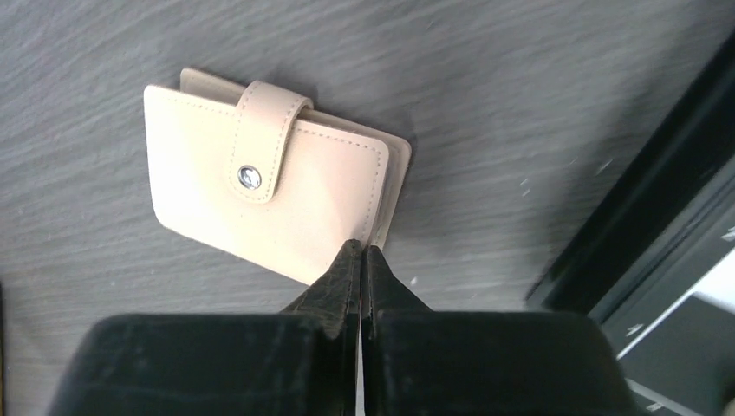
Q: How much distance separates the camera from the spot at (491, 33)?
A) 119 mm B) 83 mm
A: A
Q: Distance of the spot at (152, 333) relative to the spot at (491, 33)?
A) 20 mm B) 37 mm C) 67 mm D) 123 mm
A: D
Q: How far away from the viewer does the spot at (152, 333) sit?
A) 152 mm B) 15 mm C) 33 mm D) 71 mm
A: C
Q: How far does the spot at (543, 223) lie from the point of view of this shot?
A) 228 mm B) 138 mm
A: B
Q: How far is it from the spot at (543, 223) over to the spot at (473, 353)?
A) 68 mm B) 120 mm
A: B
